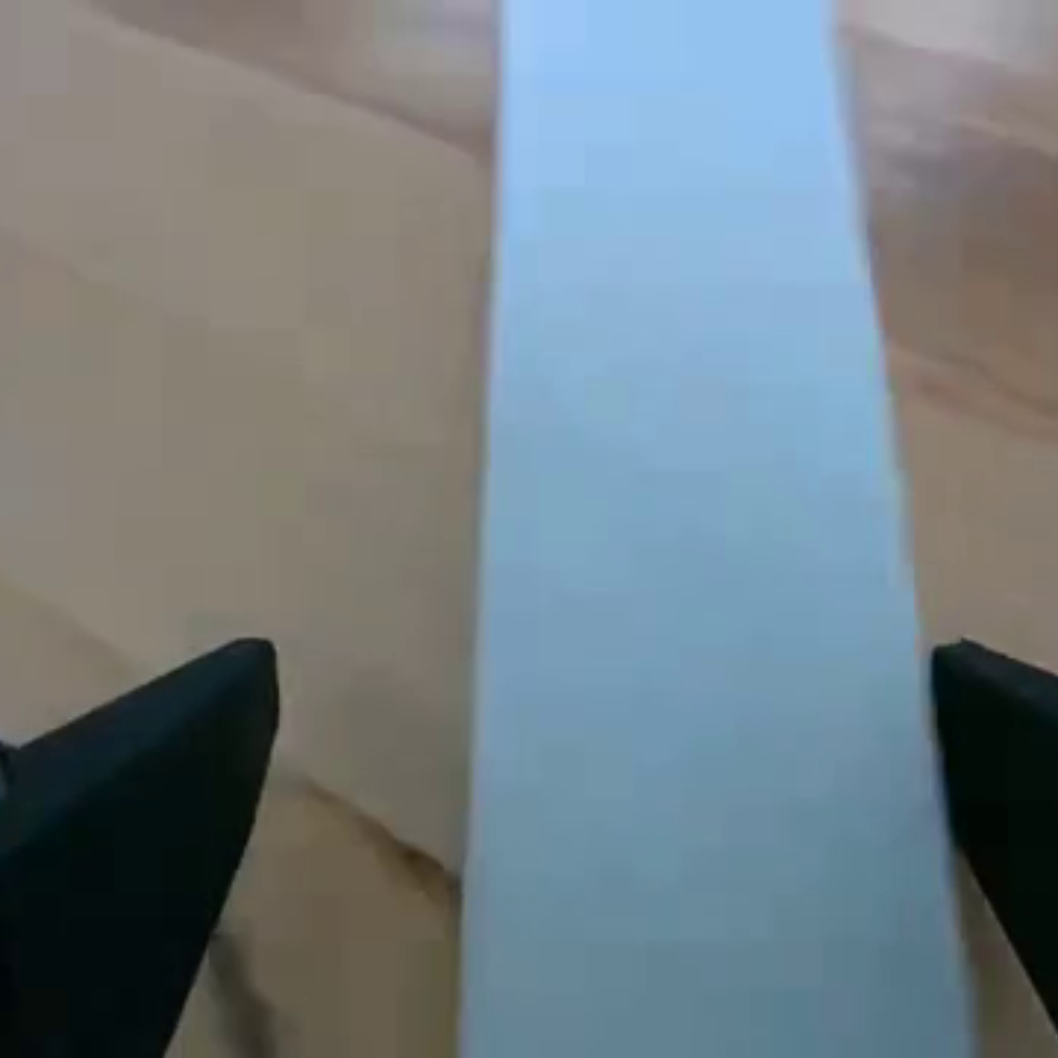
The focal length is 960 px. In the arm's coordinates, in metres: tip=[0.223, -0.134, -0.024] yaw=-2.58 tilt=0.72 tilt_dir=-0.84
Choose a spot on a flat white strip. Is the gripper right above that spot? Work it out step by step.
Flat white strip: pixel (671, 530)
Where the gripper would land: (630, 691)
Offset right in the image: about 0.005 m
Offset up in the image: about 0.016 m
Image right, in the arm's axes = (cos(yaw), sin(yaw)) = (cos(-2.58), sin(-2.58)) = (-0.846, -0.533)
Image up, in the arm's axes = (-sin(yaw), cos(yaw)) = (0.533, -0.846)
Move = offset right * image right + offset up * image up = 0.005 * (-0.846, -0.533) + 0.016 * (0.533, -0.846) = (0.004, -0.016) m
Target = tip + move = (0.223, -0.134) + (0.004, -0.016) = (0.227, -0.150) m
Distance to move = sqrt(0.004^2 + (-0.016)^2) = 0.016 m
Lined up (within 0.02 m)? 0.016 < 0.02, so yes
